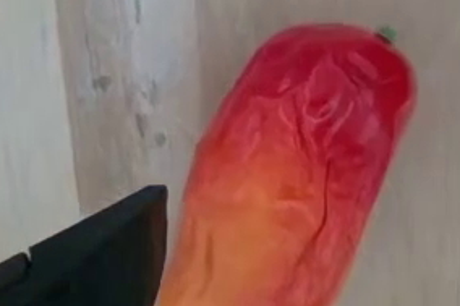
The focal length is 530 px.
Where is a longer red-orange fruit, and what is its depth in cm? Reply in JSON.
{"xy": [295, 148], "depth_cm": 13.9}
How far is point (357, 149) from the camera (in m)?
0.140
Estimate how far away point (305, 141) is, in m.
0.138
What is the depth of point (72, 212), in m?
0.192
